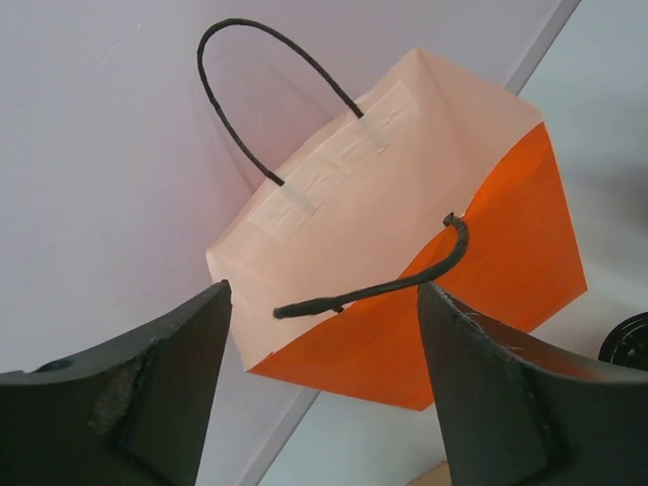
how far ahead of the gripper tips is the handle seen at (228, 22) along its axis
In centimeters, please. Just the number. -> 23.1
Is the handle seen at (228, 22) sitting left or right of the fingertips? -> left
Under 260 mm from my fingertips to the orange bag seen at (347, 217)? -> yes
